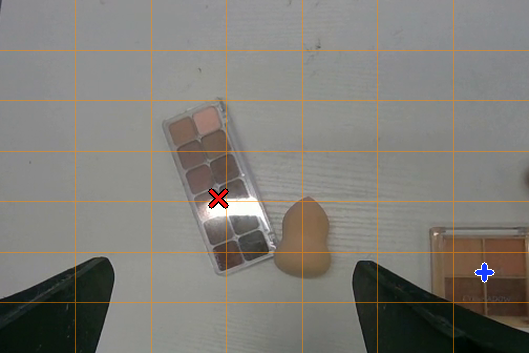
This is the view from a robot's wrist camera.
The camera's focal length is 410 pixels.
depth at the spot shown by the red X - 0.313 m
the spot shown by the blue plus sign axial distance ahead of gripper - 0.067 m
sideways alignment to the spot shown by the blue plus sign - right: 0.166 m
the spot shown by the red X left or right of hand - left
